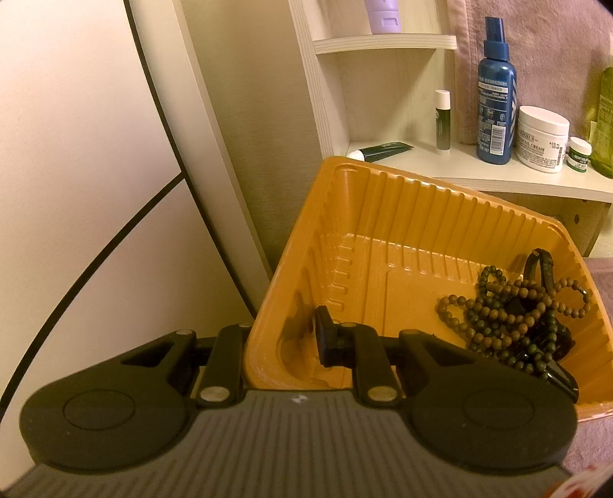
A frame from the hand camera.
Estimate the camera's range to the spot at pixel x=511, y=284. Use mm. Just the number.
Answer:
203
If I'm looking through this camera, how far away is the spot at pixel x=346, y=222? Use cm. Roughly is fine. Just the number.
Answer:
25
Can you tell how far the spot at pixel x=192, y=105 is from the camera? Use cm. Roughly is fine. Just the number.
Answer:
30
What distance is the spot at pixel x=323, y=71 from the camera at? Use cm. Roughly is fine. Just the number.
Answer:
22
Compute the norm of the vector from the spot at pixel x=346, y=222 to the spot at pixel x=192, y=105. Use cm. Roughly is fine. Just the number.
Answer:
23
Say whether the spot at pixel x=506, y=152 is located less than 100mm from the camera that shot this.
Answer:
no
